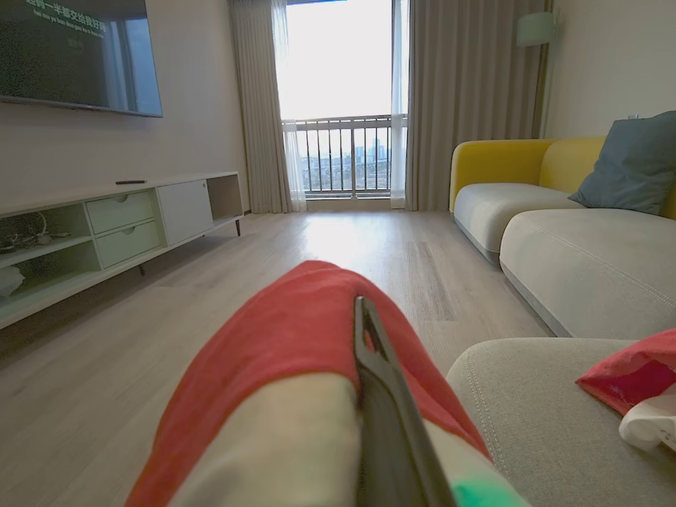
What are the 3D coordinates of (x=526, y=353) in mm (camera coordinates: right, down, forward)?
(255, 135, 465)

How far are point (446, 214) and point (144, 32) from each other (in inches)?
101.17

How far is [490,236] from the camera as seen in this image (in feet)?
5.701

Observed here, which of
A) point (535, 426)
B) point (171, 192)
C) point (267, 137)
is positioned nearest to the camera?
point (535, 426)

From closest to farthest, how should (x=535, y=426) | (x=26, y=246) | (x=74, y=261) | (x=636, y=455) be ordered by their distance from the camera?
(x=636, y=455) < (x=535, y=426) < (x=26, y=246) < (x=74, y=261)

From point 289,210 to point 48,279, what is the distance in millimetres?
2409

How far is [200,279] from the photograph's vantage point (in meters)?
1.852

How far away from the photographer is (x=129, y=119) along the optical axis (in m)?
2.008

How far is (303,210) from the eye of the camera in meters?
3.685

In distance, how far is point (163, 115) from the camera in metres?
2.294

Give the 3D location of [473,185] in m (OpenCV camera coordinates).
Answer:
(0.972, -0.485, 2.482)

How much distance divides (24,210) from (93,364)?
0.549 metres

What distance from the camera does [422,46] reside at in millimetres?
3168

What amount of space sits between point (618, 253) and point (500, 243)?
838 mm

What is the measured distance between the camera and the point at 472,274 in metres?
1.726

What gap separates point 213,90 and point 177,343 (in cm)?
242.5

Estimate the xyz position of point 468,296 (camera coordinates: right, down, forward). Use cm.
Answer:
(55.9, 18.7, 148.3)

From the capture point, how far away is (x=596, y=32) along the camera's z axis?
2.339m

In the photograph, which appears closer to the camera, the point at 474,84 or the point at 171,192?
the point at 171,192

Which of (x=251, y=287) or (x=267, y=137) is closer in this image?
(x=251, y=287)

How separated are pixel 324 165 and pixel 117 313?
2.629 metres

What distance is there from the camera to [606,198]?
1440 millimetres

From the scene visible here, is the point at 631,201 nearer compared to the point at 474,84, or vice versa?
the point at 631,201
